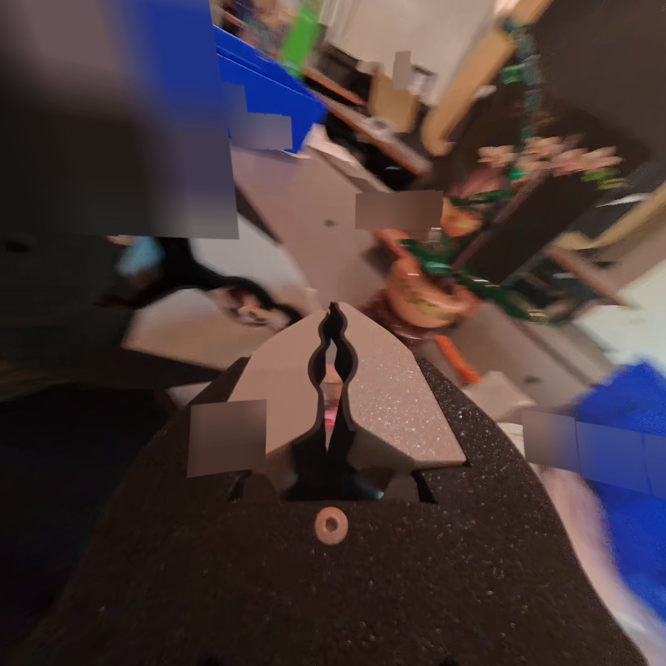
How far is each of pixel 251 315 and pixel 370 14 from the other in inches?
250.77

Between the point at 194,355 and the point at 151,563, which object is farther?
the point at 194,355

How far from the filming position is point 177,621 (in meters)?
0.039

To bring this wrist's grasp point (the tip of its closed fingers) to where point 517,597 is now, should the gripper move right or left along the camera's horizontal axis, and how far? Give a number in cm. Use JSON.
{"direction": "right", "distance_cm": 2.9}

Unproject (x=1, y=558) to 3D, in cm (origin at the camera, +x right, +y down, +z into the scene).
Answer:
(-20.3, 13.9, 17.1)

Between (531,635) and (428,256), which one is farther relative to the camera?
(428,256)

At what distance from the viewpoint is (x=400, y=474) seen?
63 millimetres

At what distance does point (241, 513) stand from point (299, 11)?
3.738ft

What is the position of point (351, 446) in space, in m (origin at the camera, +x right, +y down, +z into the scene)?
(0.005, 0.029, 0.071)

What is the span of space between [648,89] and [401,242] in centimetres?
43.1

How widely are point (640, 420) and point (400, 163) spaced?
1.925 m

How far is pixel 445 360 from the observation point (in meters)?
0.330

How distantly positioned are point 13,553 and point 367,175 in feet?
2.984

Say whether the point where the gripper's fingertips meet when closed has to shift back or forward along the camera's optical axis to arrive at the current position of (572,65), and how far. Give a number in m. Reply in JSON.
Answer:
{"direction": "forward", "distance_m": 0.231}

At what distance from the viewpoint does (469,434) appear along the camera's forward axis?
69 millimetres

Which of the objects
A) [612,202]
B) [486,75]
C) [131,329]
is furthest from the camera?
[486,75]

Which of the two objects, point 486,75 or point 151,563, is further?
point 486,75

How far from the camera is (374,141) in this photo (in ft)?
5.882

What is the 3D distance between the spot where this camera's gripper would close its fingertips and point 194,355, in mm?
66

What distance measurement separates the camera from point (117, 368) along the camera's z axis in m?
0.090

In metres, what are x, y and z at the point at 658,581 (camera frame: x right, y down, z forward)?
(0.230, 0.176, 0.198)

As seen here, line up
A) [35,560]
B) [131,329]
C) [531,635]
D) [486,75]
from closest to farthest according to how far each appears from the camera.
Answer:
[531,635] < [131,329] < [35,560] < [486,75]

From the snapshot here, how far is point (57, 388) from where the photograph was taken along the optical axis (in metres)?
0.234

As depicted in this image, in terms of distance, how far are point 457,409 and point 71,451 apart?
29.2 cm

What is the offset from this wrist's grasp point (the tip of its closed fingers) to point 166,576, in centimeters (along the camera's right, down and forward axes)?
(-2.5, 4.9, -10.0)

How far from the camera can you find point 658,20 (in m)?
0.333

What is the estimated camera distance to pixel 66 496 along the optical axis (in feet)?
0.675
